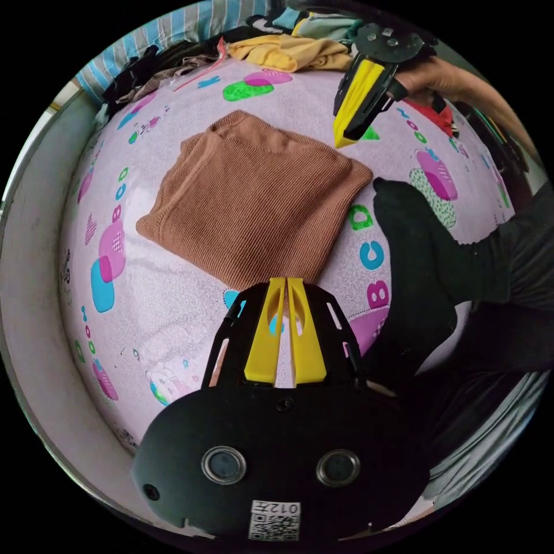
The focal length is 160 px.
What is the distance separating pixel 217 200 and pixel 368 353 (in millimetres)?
293

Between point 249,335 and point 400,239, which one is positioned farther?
point 400,239

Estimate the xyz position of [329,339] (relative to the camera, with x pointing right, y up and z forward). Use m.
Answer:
(0.026, -0.029, 0.077)

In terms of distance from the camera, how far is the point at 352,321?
0.21 metres

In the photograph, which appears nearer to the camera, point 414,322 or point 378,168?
point 414,322

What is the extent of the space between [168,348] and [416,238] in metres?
0.40

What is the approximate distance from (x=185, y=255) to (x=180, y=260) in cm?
5.2

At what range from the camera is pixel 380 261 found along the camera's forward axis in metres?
0.21

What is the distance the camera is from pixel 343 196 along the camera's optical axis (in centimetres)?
18.9

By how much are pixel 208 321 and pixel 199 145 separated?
279 mm

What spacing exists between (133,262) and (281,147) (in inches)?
12.34

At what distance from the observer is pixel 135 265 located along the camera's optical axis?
0.23m

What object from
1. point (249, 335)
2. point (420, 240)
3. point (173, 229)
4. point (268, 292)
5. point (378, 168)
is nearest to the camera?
point (249, 335)

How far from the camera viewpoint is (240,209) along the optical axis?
0.17 m

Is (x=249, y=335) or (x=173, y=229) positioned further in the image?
(x=173, y=229)

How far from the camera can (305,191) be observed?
0.18 m

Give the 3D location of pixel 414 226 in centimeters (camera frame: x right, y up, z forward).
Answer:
(16.5, 6.7, 14.9)

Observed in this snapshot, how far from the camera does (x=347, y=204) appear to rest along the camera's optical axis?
0.623 ft

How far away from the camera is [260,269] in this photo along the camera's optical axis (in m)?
0.18

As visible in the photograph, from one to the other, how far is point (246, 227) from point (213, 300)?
11.6cm

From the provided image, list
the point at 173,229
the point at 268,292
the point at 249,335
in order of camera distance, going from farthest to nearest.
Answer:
the point at 173,229 > the point at 268,292 > the point at 249,335

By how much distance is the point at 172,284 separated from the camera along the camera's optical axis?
0.23m

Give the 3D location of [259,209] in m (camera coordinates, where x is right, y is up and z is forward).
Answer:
(-0.022, 0.082, 0.176)
